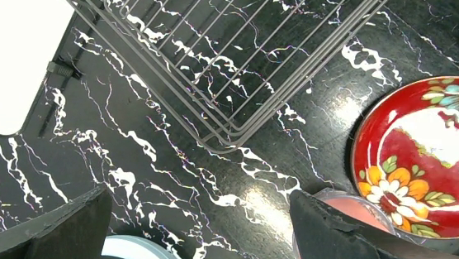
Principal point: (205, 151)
Starting at the gripper's fingertips, how far do you go along each camera axis (x right, y down, z forward) to get to the pink cup? Answer in mm as x, y, z. (134, 29, 128)
